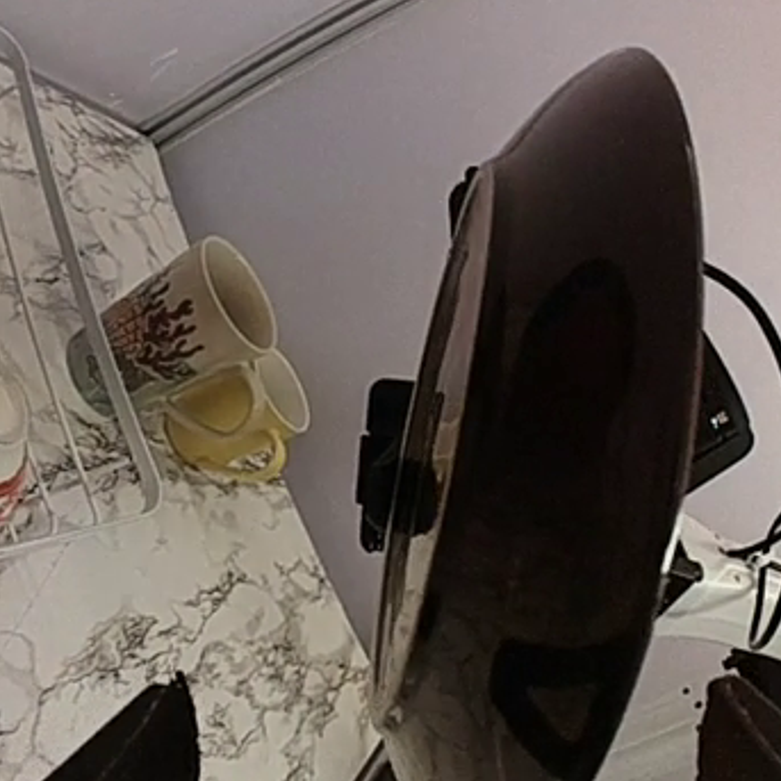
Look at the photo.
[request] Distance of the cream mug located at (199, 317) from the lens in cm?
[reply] 49.1 centimetres
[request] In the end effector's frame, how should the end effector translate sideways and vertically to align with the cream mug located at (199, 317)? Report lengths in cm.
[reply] 16.0 centimetres left / 11.2 centimetres down
